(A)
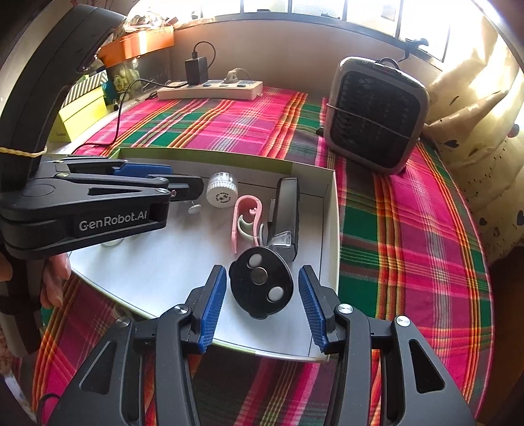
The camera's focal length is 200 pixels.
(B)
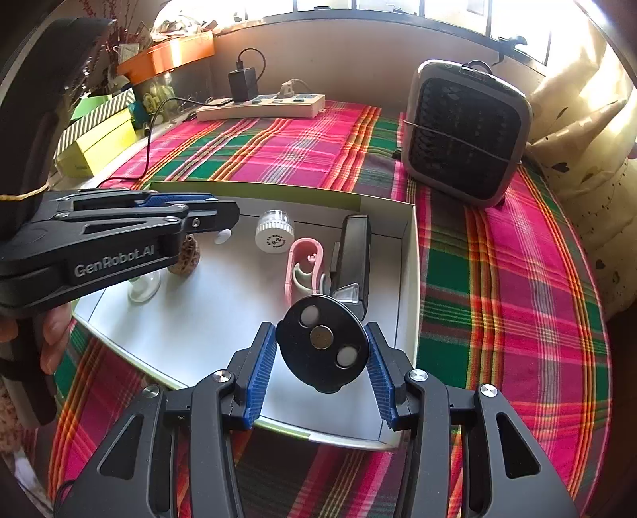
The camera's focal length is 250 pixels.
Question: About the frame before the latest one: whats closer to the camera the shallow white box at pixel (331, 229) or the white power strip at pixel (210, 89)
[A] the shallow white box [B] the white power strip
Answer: A

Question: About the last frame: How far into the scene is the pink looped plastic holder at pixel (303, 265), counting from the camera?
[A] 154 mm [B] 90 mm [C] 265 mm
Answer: A

